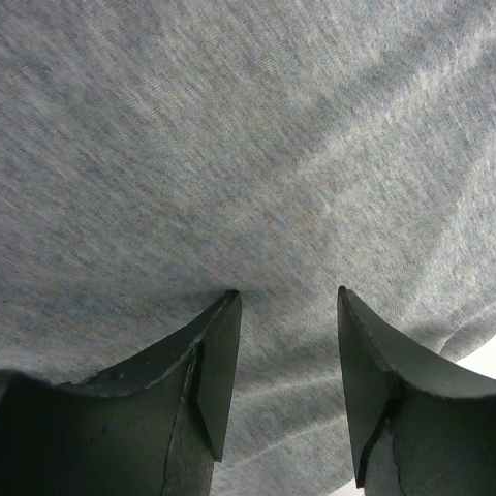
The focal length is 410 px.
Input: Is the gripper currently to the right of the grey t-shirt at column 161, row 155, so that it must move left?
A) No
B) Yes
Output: B)
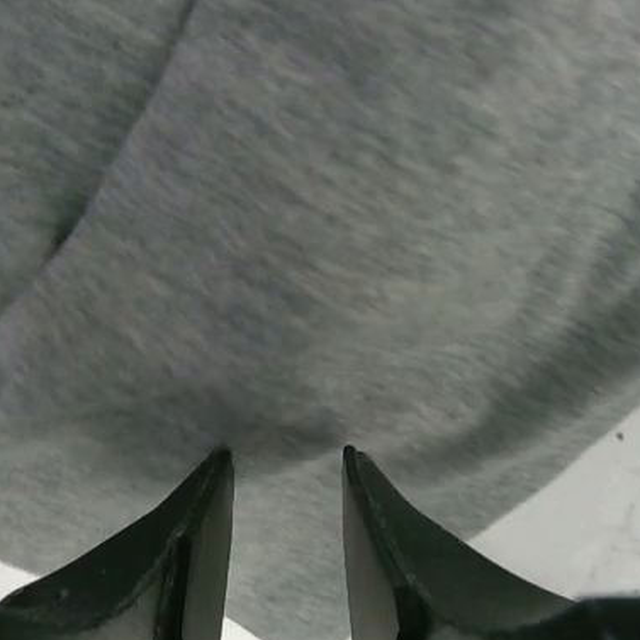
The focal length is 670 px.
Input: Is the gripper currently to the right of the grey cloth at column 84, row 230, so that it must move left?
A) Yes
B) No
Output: A)
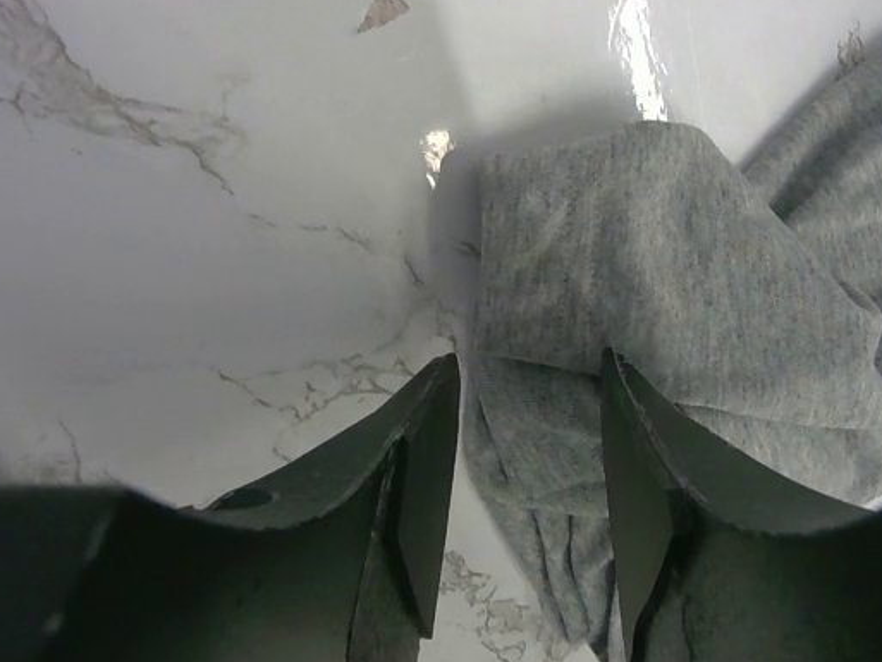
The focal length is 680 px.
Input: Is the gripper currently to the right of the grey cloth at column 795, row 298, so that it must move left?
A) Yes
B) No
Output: B)
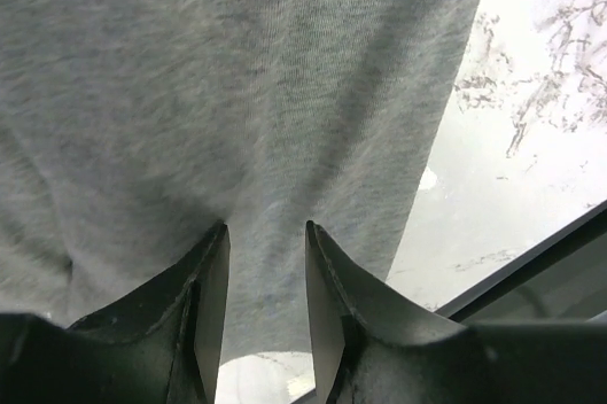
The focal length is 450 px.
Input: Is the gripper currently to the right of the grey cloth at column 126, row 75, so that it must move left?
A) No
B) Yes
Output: B)
